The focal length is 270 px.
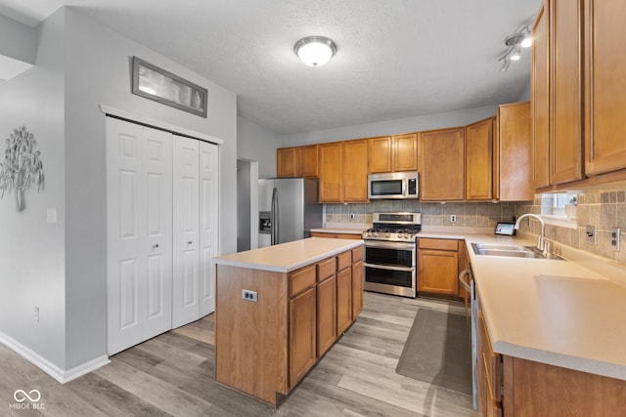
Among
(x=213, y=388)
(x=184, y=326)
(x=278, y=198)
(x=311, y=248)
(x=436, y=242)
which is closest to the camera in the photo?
(x=213, y=388)

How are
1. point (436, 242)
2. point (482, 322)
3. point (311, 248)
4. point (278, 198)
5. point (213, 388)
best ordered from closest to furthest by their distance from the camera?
point (482, 322)
point (213, 388)
point (311, 248)
point (436, 242)
point (278, 198)

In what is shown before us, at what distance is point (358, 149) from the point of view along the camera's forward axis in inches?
176

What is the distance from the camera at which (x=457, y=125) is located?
4016 mm

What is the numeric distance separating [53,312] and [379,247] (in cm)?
349

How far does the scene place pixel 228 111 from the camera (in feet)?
11.1

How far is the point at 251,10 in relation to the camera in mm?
2002

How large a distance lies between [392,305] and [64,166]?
359 cm

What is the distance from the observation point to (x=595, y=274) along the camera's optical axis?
4.85 ft

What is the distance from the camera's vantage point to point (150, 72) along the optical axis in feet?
8.30

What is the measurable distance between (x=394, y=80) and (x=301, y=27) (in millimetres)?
1355

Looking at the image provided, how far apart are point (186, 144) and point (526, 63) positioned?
356 cm

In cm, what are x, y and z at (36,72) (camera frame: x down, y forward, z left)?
(-109, 218, 221)

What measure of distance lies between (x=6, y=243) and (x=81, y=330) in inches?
51.8

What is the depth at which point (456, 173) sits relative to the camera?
378 cm

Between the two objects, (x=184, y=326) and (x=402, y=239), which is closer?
(x=184, y=326)

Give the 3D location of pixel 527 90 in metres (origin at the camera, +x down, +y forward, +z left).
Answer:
(-1.36, 3.14, -2.48)

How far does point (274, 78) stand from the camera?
10.0 feet

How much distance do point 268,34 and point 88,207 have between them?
1.98 metres

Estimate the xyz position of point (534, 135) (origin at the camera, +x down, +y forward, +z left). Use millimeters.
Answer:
(-425, 1580, -1284)

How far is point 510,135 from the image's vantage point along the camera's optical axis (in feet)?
9.48

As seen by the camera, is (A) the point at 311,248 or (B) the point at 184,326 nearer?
(A) the point at 311,248
